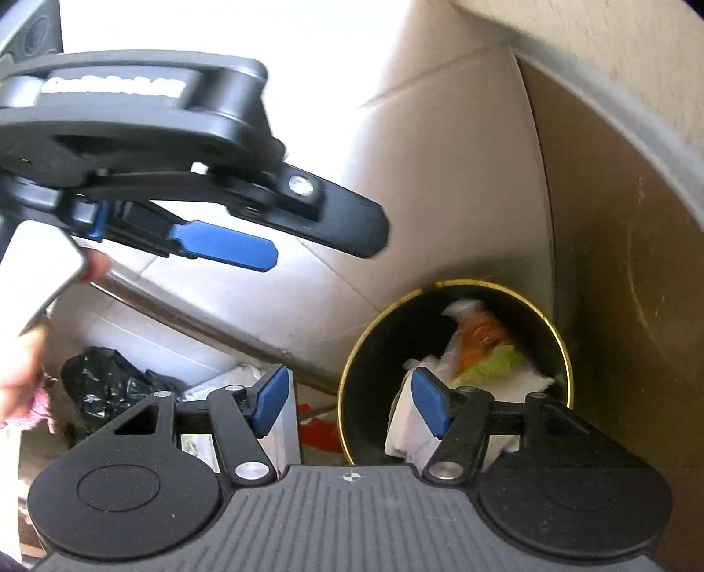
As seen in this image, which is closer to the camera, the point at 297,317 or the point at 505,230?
the point at 505,230

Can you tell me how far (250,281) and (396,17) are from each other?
28.9 cm

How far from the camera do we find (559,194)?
226 millimetres

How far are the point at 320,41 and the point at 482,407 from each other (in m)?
0.209

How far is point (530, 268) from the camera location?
1.164 ft

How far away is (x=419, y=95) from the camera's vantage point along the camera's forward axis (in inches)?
7.50

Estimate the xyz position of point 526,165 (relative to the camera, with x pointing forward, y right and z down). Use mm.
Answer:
(236, 147, -114)

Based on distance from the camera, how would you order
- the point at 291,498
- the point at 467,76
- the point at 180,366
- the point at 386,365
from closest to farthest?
the point at 291,498
the point at 467,76
the point at 386,365
the point at 180,366

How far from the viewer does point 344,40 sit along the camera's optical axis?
0.157 meters

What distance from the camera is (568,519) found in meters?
0.036

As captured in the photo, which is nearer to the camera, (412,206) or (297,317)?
(412,206)

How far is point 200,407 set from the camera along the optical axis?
0.087m

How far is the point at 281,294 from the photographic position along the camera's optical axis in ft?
1.217

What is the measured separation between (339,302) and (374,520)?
1.154 feet

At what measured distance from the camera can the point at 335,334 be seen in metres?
0.455

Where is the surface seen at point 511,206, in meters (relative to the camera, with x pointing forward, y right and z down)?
(0.278, 0.149, -0.088)

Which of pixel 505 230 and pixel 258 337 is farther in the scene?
pixel 258 337

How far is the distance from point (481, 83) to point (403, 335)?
0.258 metres

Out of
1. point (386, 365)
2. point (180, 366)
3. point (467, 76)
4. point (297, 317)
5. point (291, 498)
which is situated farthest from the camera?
point (180, 366)

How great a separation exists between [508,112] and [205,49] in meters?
0.215

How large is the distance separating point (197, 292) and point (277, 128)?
22.4cm

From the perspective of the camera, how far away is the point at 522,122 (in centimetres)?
20.2

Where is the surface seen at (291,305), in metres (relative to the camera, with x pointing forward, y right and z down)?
(0.393, -0.075, 0.007)
